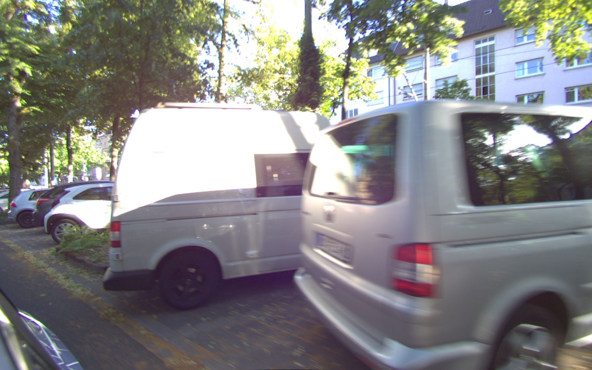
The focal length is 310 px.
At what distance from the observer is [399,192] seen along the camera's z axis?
5.81 ft

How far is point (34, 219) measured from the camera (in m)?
9.74

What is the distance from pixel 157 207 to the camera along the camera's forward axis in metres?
3.51

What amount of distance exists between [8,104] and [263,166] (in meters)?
20.0

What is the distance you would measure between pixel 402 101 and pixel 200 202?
259 cm

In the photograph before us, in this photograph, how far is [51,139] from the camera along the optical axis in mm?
23076

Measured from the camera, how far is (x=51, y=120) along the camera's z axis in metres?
21.1

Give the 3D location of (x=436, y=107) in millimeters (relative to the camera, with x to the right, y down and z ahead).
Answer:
(805, -411, 1703)

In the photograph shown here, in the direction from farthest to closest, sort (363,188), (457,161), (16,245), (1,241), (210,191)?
(1,241), (16,245), (210,191), (363,188), (457,161)

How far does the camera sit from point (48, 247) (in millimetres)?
7695

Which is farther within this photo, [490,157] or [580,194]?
[580,194]

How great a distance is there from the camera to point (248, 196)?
12.6 ft

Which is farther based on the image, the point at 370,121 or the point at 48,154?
the point at 48,154

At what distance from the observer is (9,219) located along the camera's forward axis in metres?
11.5

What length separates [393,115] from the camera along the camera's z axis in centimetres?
188

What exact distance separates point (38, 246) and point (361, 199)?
9.33 m

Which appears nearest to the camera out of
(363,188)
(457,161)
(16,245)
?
(457,161)

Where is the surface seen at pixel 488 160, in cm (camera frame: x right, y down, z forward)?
(111, -13, 174)

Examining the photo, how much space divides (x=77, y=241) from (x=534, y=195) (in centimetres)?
830

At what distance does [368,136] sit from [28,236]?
1176cm

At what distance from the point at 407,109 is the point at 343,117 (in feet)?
2.72

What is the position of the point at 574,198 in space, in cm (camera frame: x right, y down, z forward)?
(173, 8, 188)
